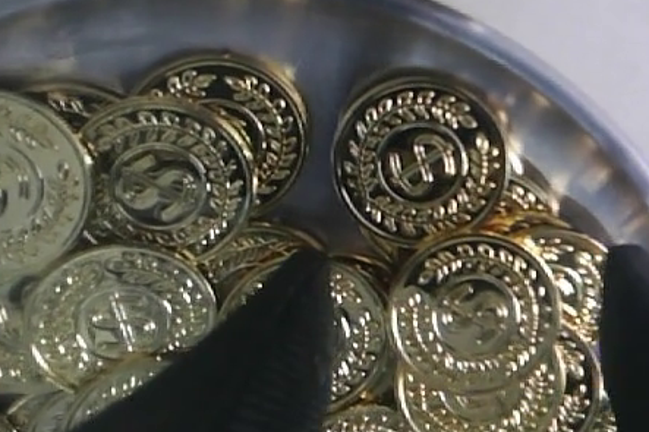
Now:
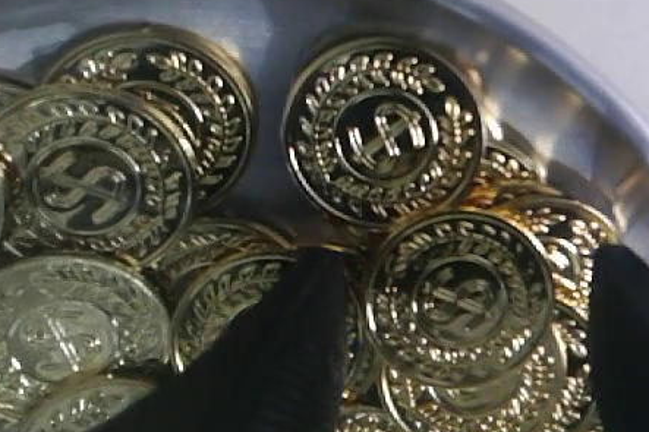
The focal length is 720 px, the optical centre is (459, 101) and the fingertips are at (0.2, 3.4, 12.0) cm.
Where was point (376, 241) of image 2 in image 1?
[404, 255]
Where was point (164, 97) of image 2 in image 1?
[235, 114]
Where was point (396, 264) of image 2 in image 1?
[420, 277]
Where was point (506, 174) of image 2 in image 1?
[523, 206]
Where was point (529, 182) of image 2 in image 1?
[543, 214]
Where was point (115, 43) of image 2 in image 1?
[199, 65]
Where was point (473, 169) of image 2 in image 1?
[496, 198]
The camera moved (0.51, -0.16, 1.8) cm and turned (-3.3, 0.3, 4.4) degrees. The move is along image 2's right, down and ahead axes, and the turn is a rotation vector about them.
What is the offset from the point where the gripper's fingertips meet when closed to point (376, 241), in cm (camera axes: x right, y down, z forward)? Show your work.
Match in image 1: (404, 255)
Lens distortion: small
Corrected for the turn = (404, 255) rotated by (3.3, -0.3, -4.4) degrees = (411, 216)
Parallax in x = 411 - 376 = 35 px
Pixels from centre = 411 - 459 = -48 px
Depth = (focal length * move right - pixels from centre * move ahead) / parallax = (720 * 0.51 - (-48) * 1.8) / 35 = (367.2 - (-86.4)) / 35 = 453.6 / 35 = 13.0 cm
Right of the camera = (x - centre x) * depth / focal length = (376 - 459) * 13.0 / 720 = -1.5 cm
Down from the camera = (y - centre y) * depth / focal length = (241 - 101) * 13.0 / 720 = 2.5 cm
From the fingertips = (right, down, depth) - fingertips = (-1.5, 2.5, 13.0) - (0.2, 3.4, 12.0) = (-1.7, -0.9, 1.0) cm
Would the fingertips close on that exact spot? maybe
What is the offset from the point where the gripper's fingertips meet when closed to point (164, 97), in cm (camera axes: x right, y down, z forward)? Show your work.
Match in image 1: (235, 114)
Lens distortion: small
Corrected for the turn = (235, 114) rotated by (3.3, -0.3, -4.4) degrees = (231, 90)
Parallax in x = 231 - 164 = 67 px
Pixels from centre = 231 - 459 = -228 px
Depth = (focal length * move right - pixels from centre * move ahead) / parallax = (720 * 0.51 - (-228) * 1.8) / 67 = (367.2 - (-410.4)) / 67 = 777.6 / 67 = 11.6 cm
Right of the camera = (x - centre x) * depth / focal length = (164 - 459) * 11.6 / 720 = -4.8 cm
Down from the camera = (y - centre y) * depth / focal length = (97 - 101) * 11.6 / 720 = -0.1 cm
From the fingertips = (right, down, depth) - fingertips = (-4.8, -0.1, 11.6) - (0.2, 3.4, 12.0) = (-5.0, -3.5, -0.4) cm
Would the fingertips close on that exact spot? no
